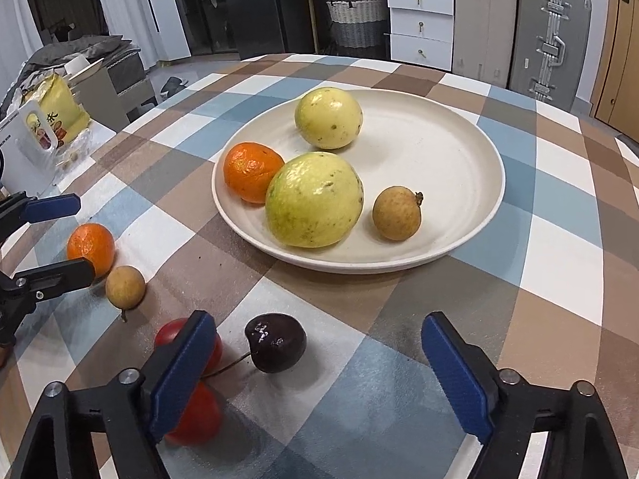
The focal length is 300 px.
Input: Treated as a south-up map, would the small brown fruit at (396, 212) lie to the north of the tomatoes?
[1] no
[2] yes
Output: 1
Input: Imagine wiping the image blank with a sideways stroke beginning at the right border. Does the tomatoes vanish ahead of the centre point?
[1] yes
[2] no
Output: 2
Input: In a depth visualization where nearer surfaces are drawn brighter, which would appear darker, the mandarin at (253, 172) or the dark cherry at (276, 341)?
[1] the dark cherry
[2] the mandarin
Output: 2
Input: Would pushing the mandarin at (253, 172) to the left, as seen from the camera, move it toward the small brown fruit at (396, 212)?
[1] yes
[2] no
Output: 2
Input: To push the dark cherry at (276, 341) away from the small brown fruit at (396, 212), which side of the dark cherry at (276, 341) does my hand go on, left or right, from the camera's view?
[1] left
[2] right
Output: 2
